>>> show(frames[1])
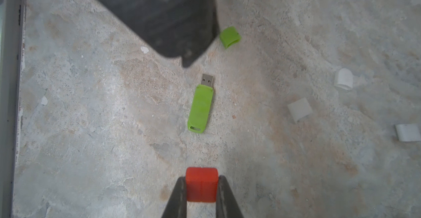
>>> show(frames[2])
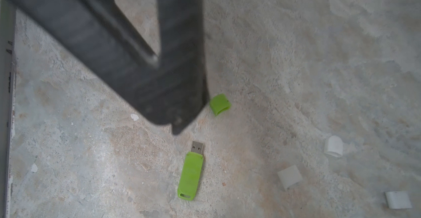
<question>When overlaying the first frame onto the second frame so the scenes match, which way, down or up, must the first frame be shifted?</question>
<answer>down</answer>
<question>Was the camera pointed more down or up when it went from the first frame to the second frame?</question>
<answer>up</answer>
